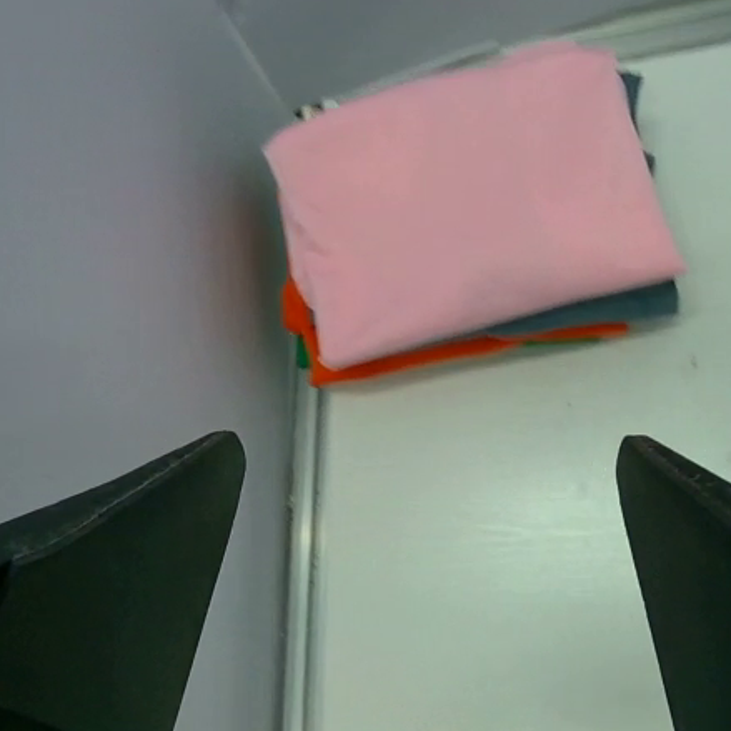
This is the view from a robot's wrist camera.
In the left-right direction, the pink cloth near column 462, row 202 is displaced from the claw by 1 cm to the right.
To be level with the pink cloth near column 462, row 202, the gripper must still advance 29 cm.
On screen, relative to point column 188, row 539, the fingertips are higher.
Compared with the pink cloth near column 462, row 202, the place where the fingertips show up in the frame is lower.
